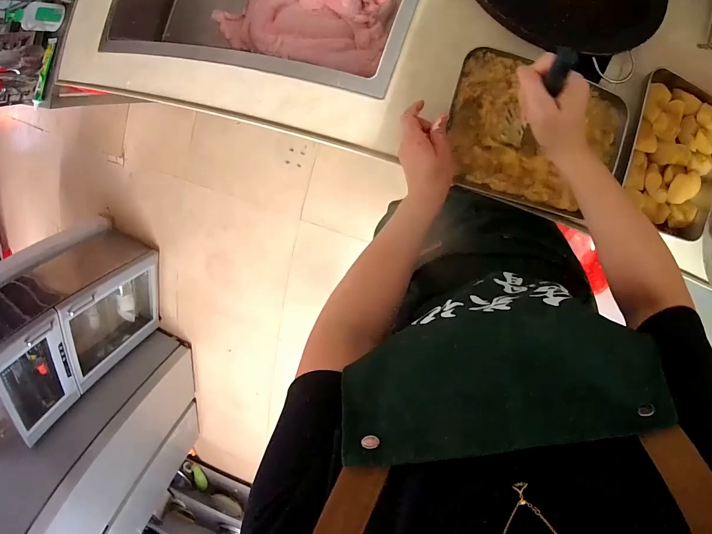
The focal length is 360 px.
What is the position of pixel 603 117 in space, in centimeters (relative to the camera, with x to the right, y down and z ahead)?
(35.7, -22.3, 41.1)

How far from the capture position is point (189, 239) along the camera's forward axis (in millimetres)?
1611

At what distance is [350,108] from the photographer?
1.644ft

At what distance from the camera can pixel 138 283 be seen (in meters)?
1.60

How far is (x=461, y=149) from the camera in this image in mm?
477

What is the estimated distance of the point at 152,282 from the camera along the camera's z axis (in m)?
1.65

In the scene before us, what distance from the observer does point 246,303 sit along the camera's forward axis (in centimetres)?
167.3

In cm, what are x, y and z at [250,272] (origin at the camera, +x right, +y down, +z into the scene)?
(-47.9, 2.6, 160.2)

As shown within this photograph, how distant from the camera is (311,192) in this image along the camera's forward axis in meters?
1.40

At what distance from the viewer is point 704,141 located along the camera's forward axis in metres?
0.36

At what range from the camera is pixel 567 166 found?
0.964ft

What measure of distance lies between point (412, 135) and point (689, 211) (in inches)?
19.28

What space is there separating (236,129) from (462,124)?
3.745 ft

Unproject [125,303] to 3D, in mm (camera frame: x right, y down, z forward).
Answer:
(-1206, 197, 1600)

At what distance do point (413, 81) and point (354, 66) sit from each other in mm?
189

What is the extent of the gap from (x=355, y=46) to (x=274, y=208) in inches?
36.72
